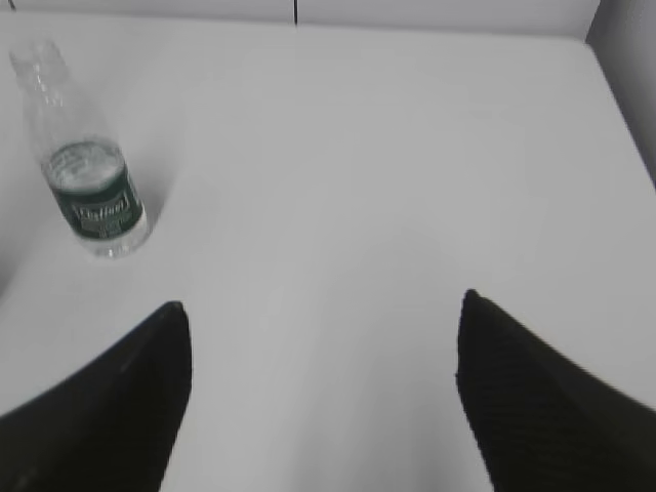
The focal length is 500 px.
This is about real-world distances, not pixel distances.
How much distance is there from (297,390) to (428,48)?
1.614 feet

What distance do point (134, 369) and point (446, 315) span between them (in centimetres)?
34.6

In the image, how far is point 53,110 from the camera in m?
0.350

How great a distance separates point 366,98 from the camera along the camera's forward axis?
1.948 ft

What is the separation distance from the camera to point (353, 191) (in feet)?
1.624

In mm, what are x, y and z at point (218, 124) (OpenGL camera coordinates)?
(-124, 114, -558)

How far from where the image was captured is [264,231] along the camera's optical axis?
460 millimetres

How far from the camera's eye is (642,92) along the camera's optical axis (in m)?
0.603

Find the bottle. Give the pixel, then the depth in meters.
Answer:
(90, 185), 0.381 meters

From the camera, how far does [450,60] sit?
650 millimetres

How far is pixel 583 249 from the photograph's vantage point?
1.486 ft

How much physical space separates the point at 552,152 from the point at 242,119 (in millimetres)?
339

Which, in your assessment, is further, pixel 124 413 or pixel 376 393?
pixel 376 393

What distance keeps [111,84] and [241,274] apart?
0.328m

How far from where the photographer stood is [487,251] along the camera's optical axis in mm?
450

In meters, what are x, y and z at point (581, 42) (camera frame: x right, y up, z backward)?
(0.339, 0.249, -0.685)

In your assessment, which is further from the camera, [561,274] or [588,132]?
[588,132]

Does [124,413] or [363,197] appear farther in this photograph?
[363,197]
